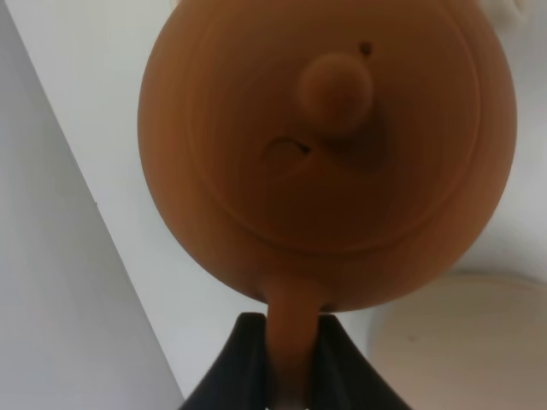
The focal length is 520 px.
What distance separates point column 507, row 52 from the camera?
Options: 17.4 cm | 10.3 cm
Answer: 17.4 cm
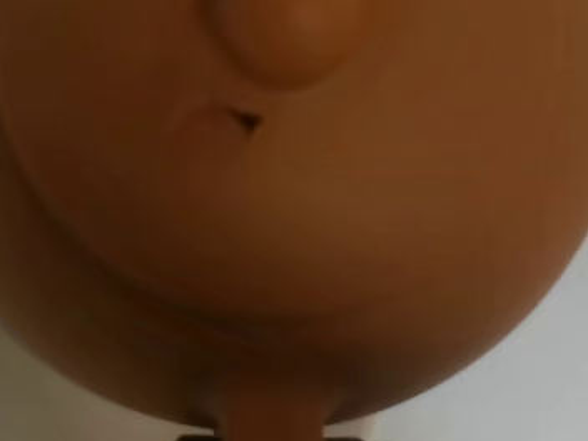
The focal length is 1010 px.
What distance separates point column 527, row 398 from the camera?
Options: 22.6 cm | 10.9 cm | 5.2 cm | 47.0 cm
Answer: 22.6 cm
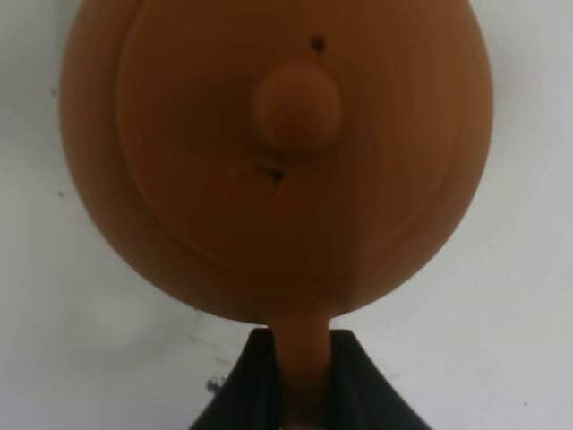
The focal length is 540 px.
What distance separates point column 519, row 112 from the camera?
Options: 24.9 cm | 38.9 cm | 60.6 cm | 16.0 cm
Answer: 16.0 cm
